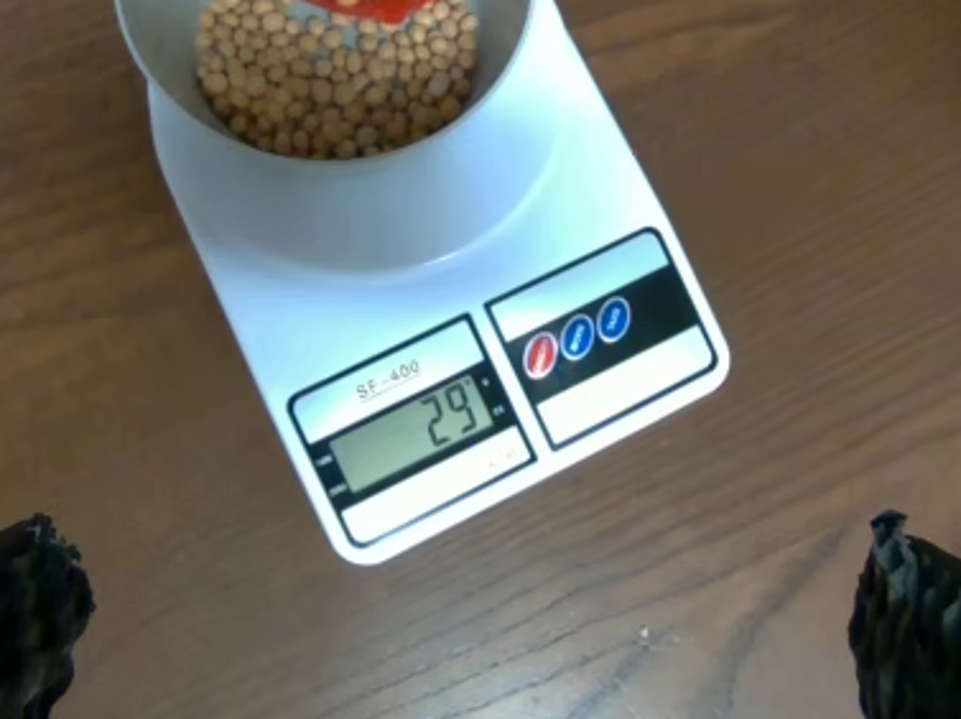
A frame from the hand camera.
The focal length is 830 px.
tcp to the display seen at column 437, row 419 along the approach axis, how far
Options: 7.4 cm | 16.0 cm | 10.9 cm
16.0 cm
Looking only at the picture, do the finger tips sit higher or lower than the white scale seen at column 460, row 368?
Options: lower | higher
lower
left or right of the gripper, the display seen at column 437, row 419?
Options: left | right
left
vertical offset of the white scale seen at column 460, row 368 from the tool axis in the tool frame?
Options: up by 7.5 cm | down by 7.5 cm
down by 7.5 cm
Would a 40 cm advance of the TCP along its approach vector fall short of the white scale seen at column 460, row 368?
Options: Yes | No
No
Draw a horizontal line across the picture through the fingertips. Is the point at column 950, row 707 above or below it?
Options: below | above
below
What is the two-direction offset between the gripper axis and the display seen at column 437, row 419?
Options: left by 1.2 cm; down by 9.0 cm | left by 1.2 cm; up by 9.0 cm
left by 1.2 cm; down by 9.0 cm
